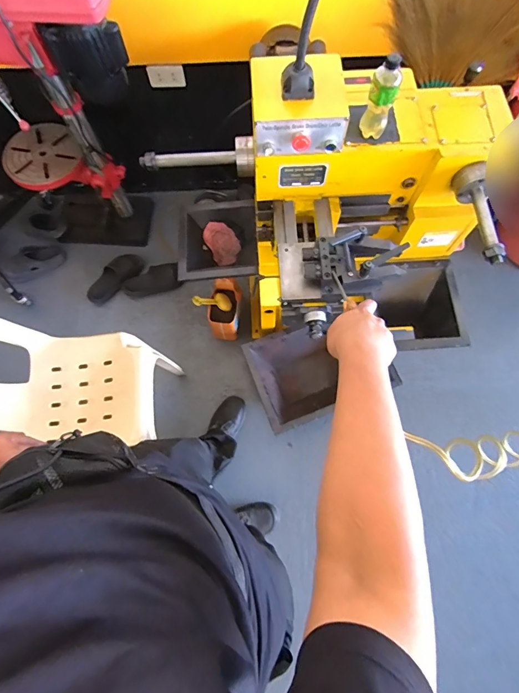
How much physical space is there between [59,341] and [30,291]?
0.71 m

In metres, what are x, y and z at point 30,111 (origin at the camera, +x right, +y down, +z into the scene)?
(-0.804, -0.826, 1.296)

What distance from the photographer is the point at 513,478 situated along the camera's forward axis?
1354 mm

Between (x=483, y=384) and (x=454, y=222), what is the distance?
27.94 inches

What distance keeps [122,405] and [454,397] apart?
48.03 inches

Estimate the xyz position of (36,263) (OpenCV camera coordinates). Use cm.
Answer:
(-93.7, -34.8, 154.9)

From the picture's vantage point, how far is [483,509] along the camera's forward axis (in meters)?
1.34

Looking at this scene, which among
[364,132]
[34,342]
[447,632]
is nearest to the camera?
[364,132]

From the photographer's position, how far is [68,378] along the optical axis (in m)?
1.02

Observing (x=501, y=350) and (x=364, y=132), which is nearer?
(x=364, y=132)

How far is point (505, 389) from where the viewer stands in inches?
55.57

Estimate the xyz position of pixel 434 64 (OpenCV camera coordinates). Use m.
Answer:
(0.554, -0.888, 1.162)

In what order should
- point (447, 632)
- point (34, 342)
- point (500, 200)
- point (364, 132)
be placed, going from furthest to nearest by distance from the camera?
point (500, 200) → point (447, 632) → point (34, 342) → point (364, 132)

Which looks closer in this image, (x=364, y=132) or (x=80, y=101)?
(x=364, y=132)

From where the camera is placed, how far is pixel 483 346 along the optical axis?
148.5 cm

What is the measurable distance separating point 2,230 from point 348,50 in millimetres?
1480

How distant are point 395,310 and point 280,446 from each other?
62.7 cm

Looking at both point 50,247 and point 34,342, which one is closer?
point 34,342

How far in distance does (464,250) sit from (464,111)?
2.611 feet

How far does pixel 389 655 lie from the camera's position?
0.22 meters

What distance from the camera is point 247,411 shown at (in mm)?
1366

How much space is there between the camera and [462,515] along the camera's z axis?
4.515 feet

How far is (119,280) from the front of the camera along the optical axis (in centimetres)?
152.5
